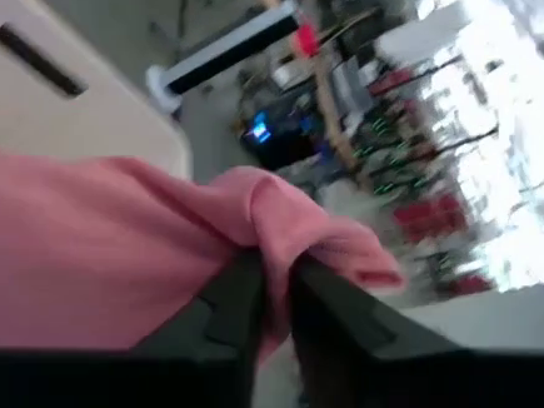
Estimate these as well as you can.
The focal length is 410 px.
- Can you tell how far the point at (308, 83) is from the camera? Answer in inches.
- 138.0 in
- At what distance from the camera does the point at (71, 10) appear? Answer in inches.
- 74.7 in
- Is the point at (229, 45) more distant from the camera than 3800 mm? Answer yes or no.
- No
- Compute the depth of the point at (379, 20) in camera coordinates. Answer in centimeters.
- 379.3 cm
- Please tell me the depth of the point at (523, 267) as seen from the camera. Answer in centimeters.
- 447.5 cm
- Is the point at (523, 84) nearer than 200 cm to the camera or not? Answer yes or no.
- No
